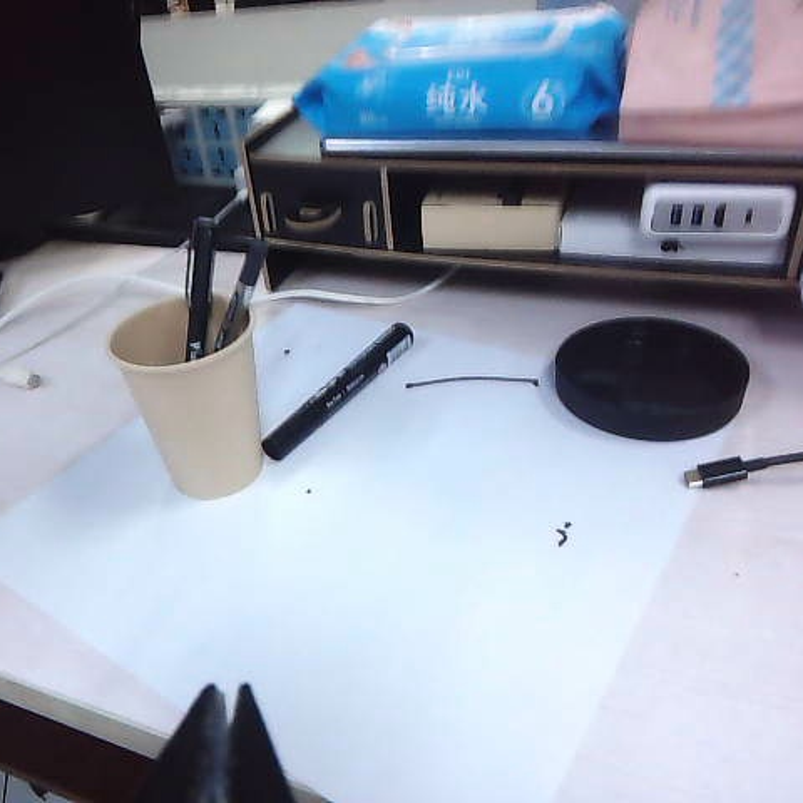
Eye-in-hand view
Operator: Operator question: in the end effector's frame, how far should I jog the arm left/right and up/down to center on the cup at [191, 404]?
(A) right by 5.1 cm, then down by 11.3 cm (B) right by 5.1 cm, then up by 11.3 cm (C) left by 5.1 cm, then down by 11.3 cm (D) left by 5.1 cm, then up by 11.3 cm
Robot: C
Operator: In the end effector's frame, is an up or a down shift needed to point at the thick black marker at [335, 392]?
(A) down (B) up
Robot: A
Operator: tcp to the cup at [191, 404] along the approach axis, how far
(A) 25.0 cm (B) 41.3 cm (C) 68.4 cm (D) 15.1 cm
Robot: A
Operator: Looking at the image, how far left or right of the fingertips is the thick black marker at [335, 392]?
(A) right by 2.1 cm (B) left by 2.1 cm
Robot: A
